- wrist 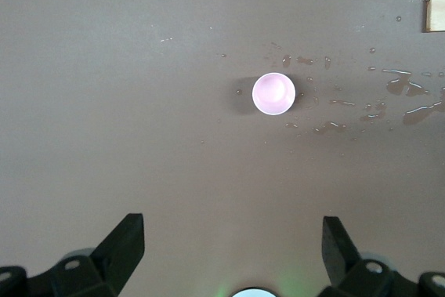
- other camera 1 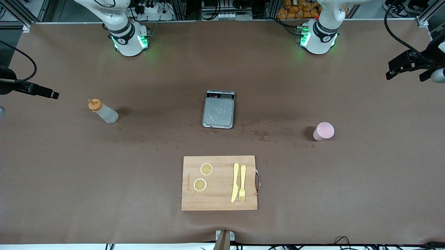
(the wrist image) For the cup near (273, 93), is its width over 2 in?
Yes.
